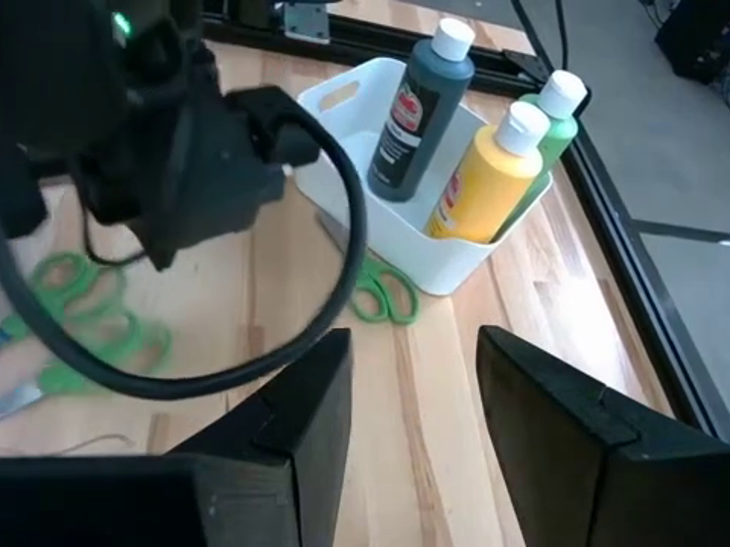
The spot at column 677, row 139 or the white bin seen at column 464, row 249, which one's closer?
The white bin seen at column 464, row 249
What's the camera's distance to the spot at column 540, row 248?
48.5 centimeters
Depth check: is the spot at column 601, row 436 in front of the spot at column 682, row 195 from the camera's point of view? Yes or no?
Yes
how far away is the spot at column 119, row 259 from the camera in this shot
35.9 centimeters
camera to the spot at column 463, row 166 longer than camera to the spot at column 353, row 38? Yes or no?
No
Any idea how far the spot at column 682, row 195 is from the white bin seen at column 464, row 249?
240.7 centimeters
